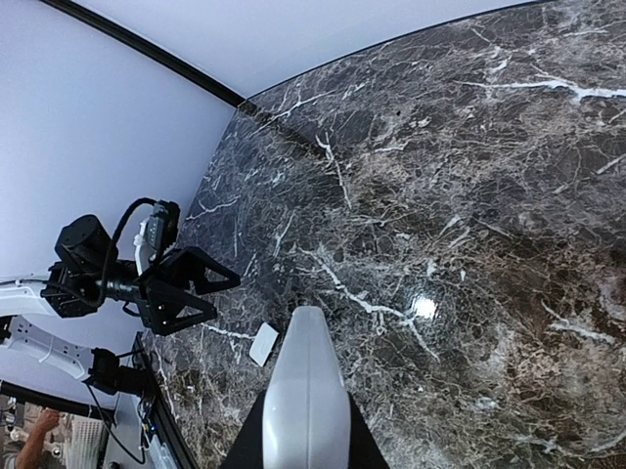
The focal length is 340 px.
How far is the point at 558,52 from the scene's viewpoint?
0.731ft

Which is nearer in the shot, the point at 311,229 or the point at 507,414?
the point at 507,414

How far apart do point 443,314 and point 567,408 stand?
12.3cm

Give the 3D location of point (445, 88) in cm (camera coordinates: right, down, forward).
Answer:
(15.7, -16.2, 32.4)

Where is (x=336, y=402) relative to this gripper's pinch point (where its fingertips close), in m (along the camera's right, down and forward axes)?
(0.006, -0.019, -0.033)

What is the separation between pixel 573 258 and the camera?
17.8 cm

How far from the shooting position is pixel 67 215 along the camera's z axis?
69.8 cm

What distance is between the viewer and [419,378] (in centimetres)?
23.7

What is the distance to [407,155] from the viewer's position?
1.100ft

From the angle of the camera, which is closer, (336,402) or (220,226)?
(336,402)

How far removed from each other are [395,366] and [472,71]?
308 millimetres

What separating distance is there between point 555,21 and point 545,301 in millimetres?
287

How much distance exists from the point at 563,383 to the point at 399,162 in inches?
10.28

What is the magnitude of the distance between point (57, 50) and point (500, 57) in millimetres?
951

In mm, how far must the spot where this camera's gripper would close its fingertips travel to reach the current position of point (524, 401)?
174

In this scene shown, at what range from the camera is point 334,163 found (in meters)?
0.430

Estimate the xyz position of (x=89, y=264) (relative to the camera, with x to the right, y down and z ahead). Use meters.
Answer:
(-0.260, 0.035, 0.349)

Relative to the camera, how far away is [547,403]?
0.157 m

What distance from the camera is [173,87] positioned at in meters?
0.815

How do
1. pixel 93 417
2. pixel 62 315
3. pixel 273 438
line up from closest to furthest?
1. pixel 273 438
2. pixel 62 315
3. pixel 93 417

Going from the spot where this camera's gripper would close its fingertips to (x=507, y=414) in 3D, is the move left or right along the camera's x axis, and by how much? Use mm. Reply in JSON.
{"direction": "right", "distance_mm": 136}

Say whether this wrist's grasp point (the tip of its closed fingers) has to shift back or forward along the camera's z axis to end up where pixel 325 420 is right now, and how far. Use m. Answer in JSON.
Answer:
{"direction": "back", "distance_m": 0.037}

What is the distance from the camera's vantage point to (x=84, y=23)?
636 millimetres

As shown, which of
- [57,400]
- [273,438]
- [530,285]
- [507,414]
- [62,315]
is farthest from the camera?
[57,400]

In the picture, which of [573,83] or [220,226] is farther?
[220,226]

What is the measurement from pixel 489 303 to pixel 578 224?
8.9cm

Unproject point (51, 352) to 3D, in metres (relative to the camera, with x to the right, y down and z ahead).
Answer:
(-0.485, 0.225, 0.491)
